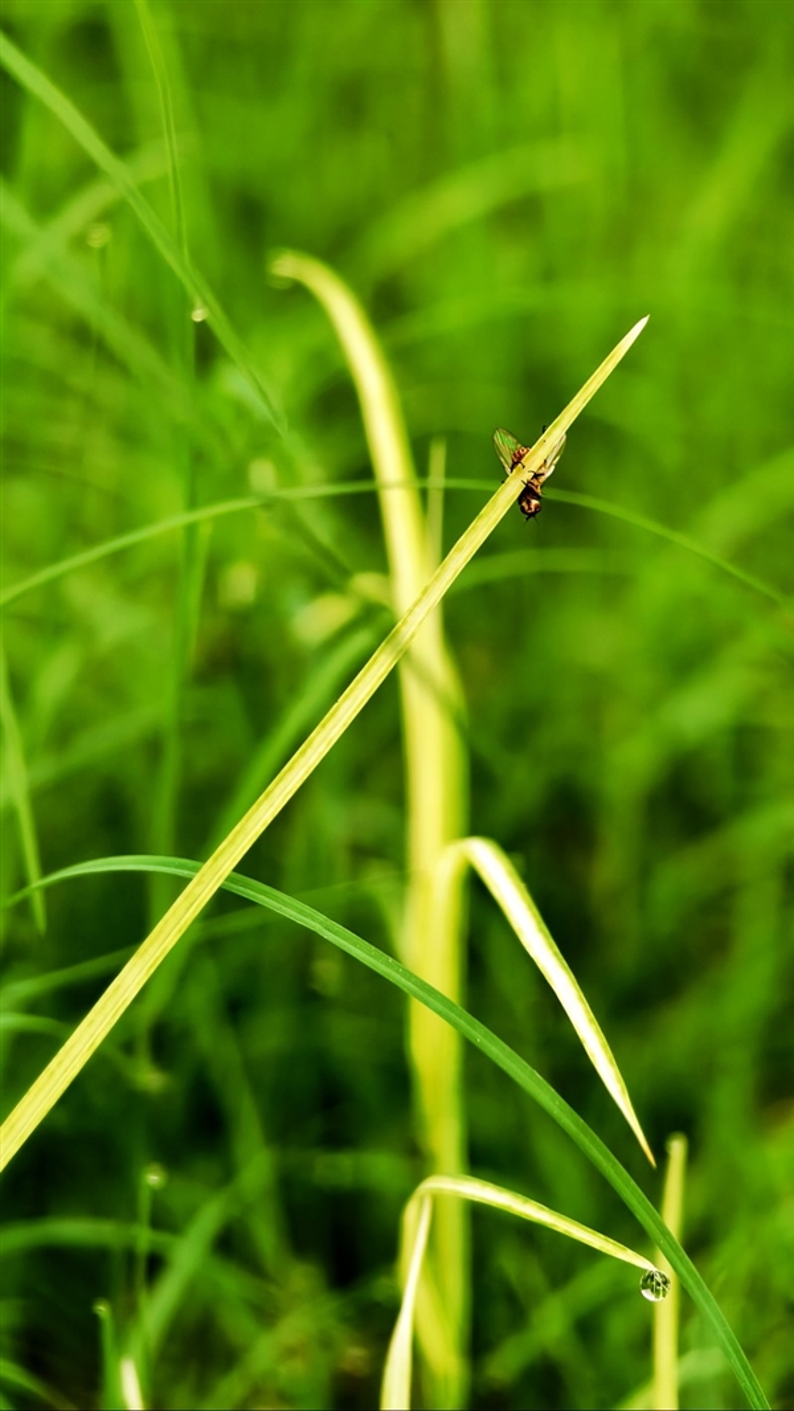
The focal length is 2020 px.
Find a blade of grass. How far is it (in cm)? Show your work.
Position in the image: (543, 957)
Opposite edges: (465, 838), (653, 1162)
Size in the image = √((653 - 465)² + (1162 - 838)²) = 375 px
True size ≈ 3.0 cm
Depth = focal length · true size / size in the image = 2020 · 3.0 / 375 = 16.2 cm
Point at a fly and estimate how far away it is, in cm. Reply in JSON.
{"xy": [518, 458], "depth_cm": 16.4}
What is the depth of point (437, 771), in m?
0.214
